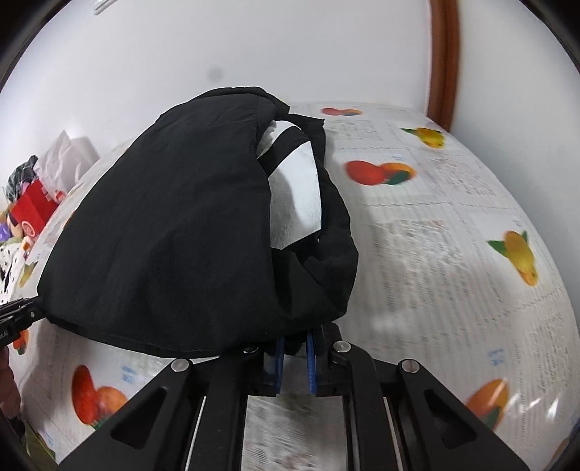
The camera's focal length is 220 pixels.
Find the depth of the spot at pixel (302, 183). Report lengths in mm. approximately 123 millimeters
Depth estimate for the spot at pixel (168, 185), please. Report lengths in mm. approximately 120 millimeters
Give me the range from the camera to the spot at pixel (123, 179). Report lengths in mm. approximately 138 millimeters
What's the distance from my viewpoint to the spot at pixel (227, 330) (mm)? approximately 81 millimeters
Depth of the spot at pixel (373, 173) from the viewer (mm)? approximately 223 millimeters
